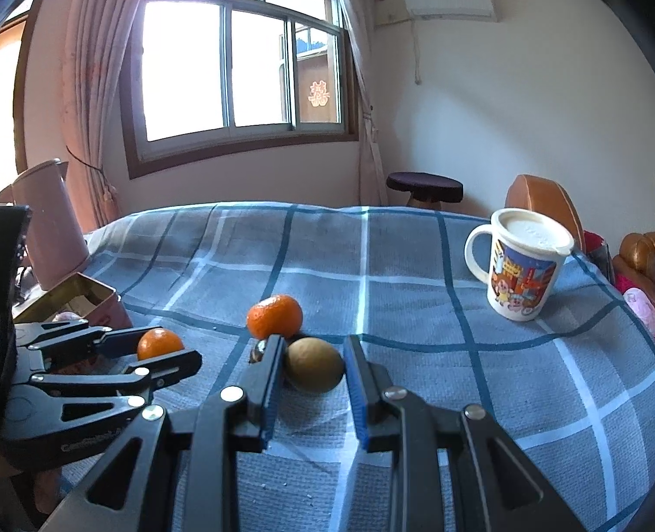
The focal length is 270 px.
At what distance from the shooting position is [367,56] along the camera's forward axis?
1.753 m

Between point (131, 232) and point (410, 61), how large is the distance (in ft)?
8.415

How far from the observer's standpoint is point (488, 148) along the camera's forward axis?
1797mm

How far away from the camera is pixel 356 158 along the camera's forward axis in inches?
89.41

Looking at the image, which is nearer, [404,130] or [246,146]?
[246,146]

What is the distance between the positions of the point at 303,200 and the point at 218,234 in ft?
5.235

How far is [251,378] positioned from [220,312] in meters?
0.189

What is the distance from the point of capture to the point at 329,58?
1794 millimetres

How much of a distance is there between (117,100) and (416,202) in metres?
2.024

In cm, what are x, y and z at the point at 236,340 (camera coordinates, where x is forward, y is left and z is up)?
(22.3, 8.2, -6.7)

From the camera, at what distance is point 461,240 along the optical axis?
31.3 centimetres

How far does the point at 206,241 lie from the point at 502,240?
0.374 metres

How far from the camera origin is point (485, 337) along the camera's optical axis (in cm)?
21.7

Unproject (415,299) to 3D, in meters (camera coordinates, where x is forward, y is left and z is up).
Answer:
(0.274, -0.095, -0.035)

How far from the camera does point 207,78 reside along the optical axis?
3.641ft

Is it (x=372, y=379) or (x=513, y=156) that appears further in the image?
(x=513, y=156)

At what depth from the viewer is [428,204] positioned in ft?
6.234

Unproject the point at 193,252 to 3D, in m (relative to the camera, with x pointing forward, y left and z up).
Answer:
(0.349, 0.192, 0.021)

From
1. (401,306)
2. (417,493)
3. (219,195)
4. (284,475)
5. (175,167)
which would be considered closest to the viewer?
(417,493)

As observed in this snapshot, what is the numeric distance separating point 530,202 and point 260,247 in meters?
1.137

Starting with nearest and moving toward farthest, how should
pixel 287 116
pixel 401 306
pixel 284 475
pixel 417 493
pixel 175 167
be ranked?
pixel 417 493, pixel 284 475, pixel 401 306, pixel 175 167, pixel 287 116

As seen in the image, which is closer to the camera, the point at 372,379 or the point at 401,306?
the point at 372,379

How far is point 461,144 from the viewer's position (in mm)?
1936
